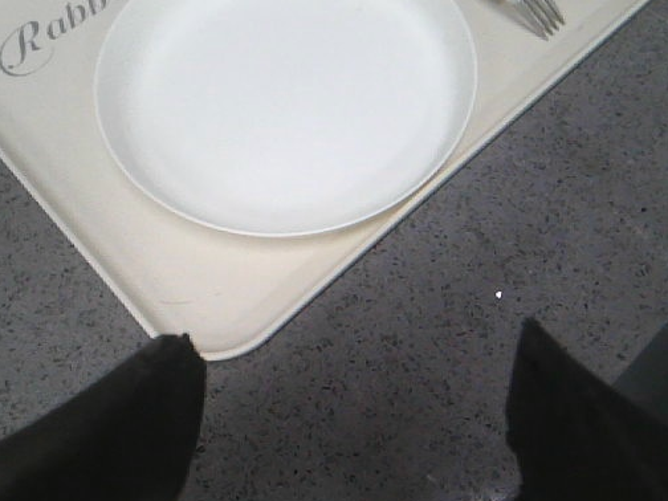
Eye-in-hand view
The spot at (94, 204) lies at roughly 31.4 centimetres from the camera.
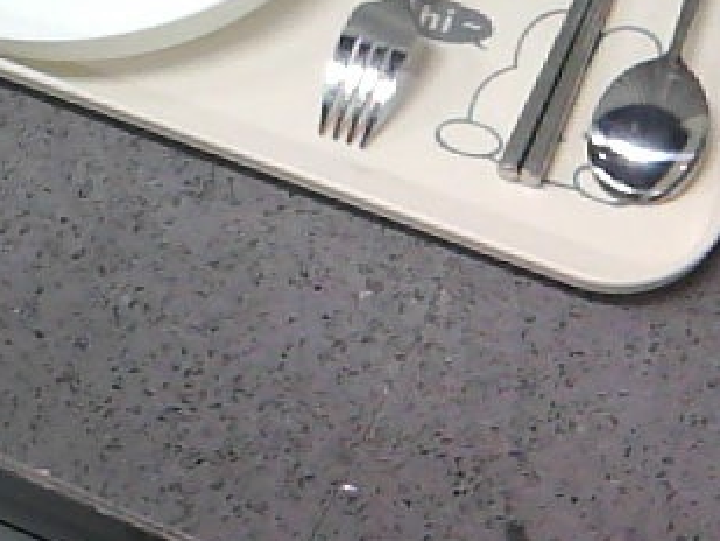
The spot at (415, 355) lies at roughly 33.2 centimetres from the camera.
